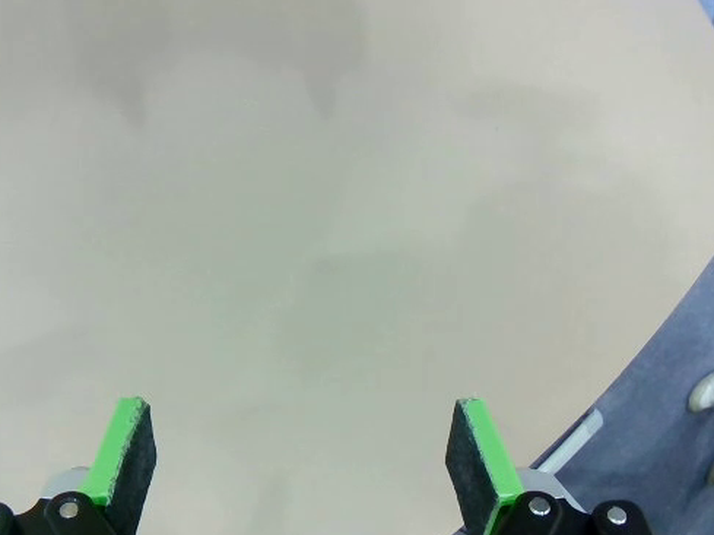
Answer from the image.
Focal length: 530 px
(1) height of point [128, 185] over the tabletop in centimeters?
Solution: Approx. 0.0 centimeters
